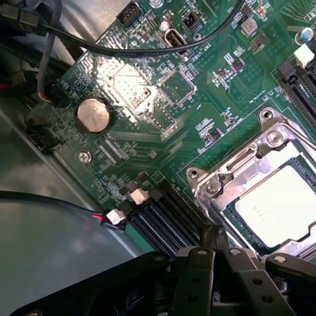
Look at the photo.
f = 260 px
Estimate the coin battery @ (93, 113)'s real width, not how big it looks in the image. ~2.1 centimetres
